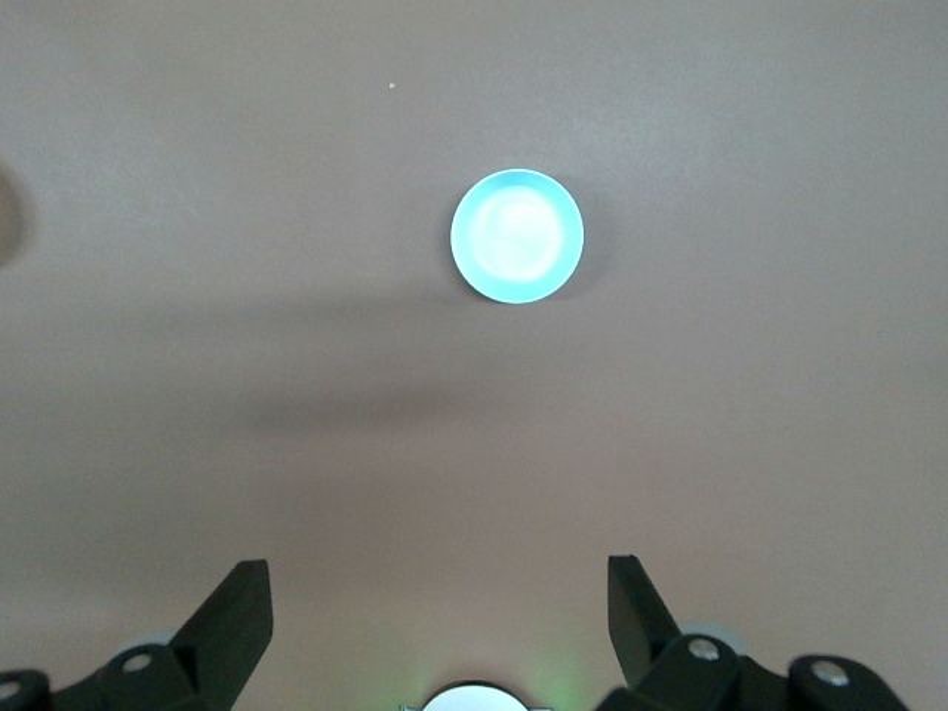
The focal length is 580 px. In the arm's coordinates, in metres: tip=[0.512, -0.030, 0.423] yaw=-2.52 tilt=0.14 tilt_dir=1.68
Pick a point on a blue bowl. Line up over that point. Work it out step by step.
Blue bowl: at (519, 221)
Where the gripper would land: (492, 315)
Gap right in the picture: about 0.026 m
Gap up in the picture: about 0.093 m
Picture right, in the arm's axes = (cos(yaw), sin(yaw)) = (cos(-2.52), sin(-2.52)) = (-0.813, -0.582)
Picture up, in the arm's axes = (-sin(yaw), cos(yaw)) = (0.582, -0.813)
Move = gap right * picture right + gap up * picture up = 0.026 * (-0.813, -0.582) + 0.093 * (0.582, -0.813) = (0.033, -0.091) m
New position = tip + move = (0.512, -0.030) + (0.033, -0.091) = (0.545, -0.121) m
Length of the move = sqrt(0.033^2 + (-0.091)^2) = 0.097 m
Lined up to begin with (within 0.02 m)? 0.097 >= 0.02, so no
